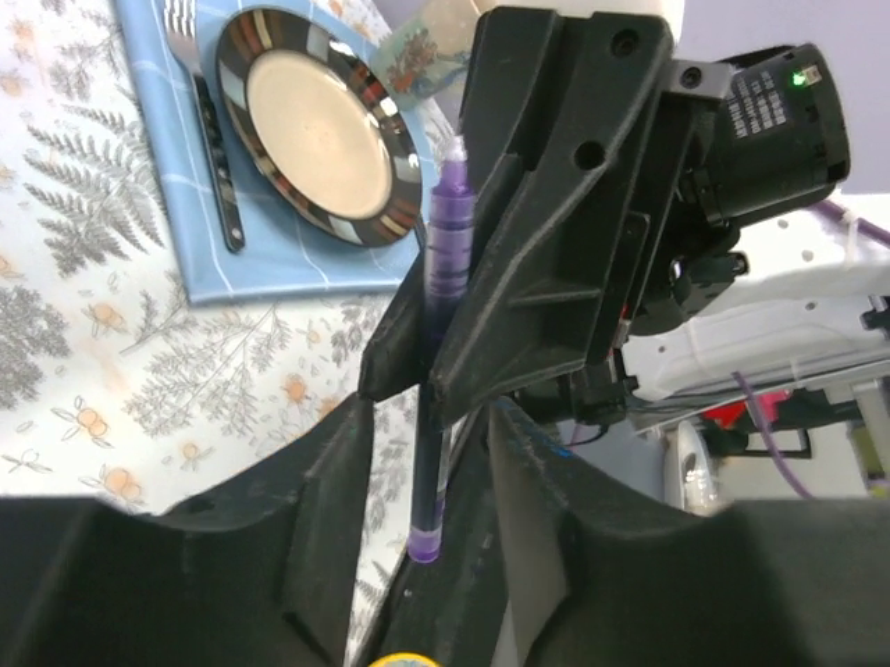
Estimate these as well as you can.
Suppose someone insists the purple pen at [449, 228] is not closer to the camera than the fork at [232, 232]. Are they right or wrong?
wrong
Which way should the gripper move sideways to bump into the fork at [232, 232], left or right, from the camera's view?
left
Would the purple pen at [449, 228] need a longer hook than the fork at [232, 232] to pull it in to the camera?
no
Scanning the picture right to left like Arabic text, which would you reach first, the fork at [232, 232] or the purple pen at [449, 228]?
the purple pen
